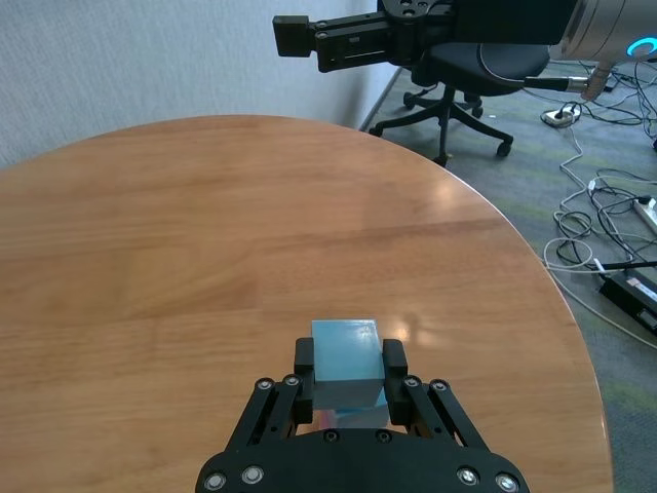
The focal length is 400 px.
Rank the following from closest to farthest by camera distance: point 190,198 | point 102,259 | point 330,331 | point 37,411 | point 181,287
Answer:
point 330,331 < point 37,411 < point 181,287 < point 102,259 < point 190,198

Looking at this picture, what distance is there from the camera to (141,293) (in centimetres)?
31.9

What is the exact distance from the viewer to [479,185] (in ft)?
5.447

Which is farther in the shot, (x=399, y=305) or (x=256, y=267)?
(x=256, y=267)

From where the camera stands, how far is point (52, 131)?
49.1 cm

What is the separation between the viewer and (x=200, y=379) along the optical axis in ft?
0.882

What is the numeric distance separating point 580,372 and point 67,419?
337 mm

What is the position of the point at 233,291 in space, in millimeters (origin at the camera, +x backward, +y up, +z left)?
(-321, -32, 72)

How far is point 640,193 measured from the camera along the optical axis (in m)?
1.625

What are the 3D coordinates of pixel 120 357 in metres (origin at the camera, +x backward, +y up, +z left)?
(-0.280, -0.075, 0.142)

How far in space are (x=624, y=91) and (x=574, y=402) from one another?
2.707 metres

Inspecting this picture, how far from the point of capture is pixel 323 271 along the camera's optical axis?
1.097 feet

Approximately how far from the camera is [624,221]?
150.0cm

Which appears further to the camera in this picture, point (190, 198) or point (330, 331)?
point (190, 198)

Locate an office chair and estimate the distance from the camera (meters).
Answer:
(462, 86), 1.309 meters

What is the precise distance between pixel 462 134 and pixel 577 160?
514 millimetres

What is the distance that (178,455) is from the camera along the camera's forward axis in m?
0.235

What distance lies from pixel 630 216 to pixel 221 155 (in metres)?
1.675

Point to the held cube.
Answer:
(346, 352)
